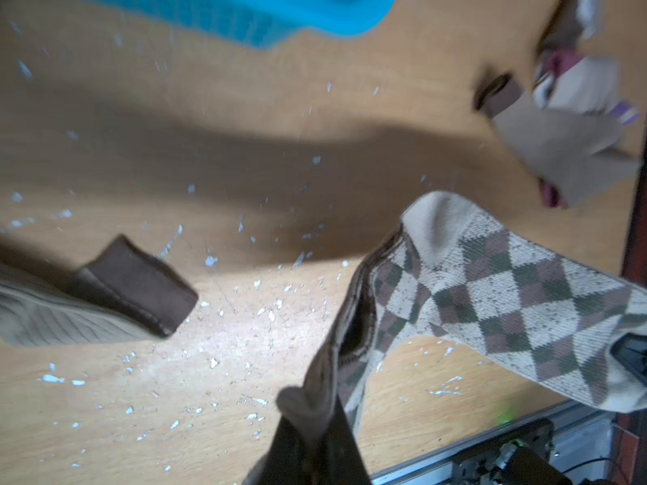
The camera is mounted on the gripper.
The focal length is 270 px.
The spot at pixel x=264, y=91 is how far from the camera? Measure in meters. It's 0.208 m away.
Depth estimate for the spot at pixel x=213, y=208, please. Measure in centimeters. The depth is 20.2 cm.
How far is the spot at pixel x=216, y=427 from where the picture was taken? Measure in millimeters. 226 mm or so.
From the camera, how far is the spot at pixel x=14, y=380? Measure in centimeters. Around 16.2 cm.
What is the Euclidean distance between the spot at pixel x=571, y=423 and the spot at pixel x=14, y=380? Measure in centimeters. Roughly 72.9 cm in a straight line.
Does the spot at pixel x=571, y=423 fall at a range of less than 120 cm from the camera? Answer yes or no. yes
